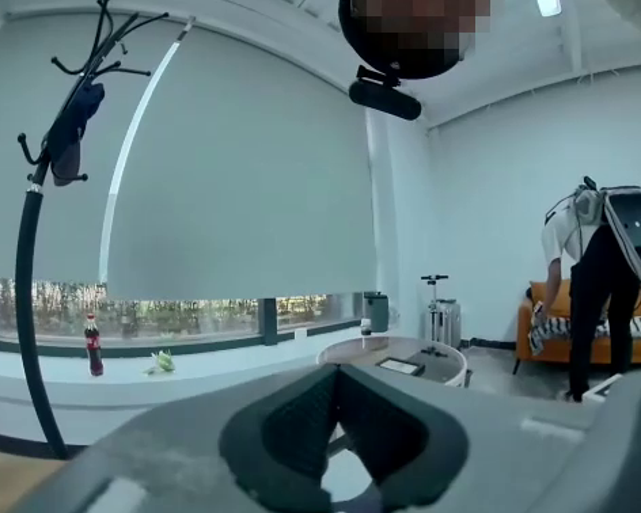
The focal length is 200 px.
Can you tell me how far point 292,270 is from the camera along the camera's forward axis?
3.837 feet

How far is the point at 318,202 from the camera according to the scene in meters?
1.327

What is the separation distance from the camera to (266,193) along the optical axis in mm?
1125

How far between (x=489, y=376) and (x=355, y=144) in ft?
6.994

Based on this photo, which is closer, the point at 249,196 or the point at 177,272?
the point at 177,272

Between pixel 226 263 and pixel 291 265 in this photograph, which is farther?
pixel 291 265

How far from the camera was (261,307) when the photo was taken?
110.5 centimetres

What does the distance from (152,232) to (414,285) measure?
1763 mm

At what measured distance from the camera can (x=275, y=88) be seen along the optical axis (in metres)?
1.209

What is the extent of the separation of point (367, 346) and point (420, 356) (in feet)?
0.798

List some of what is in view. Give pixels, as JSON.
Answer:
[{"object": "person", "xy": [591, 288]}, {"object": "small round white table", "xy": [394, 354]}, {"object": "cola bottle", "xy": [93, 346]}]

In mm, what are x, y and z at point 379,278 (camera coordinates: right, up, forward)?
(467, -178, 1574)

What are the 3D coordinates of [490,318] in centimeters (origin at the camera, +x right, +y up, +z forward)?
(168.7, -61.2, 161.3)

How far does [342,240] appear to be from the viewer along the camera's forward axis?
141.2 cm

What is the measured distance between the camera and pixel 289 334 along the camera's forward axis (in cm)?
118.6

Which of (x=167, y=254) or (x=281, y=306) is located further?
(x=281, y=306)

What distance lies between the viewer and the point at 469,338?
1.742 m

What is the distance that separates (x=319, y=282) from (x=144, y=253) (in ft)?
3.098
